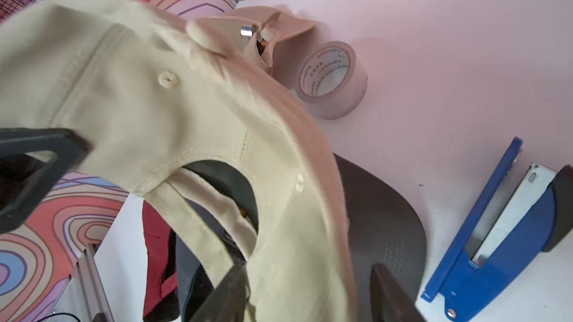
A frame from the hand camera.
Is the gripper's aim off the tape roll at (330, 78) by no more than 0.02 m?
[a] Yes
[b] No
b
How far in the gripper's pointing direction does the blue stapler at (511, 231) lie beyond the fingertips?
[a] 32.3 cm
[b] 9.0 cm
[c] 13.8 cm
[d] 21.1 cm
b
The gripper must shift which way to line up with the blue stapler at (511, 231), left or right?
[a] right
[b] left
a
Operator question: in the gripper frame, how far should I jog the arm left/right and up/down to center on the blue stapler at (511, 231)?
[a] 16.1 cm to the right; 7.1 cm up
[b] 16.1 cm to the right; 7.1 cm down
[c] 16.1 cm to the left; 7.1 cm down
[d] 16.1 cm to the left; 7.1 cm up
b
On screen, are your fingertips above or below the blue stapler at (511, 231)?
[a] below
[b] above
a
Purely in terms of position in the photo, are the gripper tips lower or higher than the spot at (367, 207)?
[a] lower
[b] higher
a
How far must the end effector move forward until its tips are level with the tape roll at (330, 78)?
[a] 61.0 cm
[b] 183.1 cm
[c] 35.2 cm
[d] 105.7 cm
c
